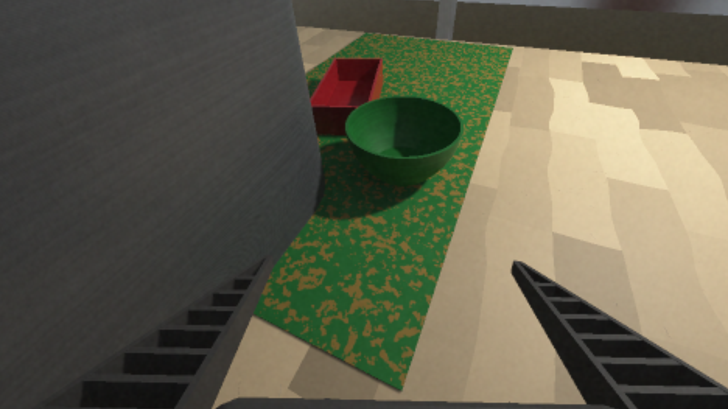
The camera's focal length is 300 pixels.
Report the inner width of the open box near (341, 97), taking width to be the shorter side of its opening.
around 6.4 cm
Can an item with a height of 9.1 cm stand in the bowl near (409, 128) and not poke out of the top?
no
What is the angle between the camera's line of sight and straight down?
around 43 degrees
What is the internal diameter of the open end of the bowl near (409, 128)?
around 9.9 cm
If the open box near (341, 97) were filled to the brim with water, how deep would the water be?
around 3.3 cm
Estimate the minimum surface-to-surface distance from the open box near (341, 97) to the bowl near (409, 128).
around 1.5 cm
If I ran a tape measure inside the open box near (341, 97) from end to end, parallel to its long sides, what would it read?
around 13.7 cm
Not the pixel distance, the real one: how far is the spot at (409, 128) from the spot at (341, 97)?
around 13.9 cm
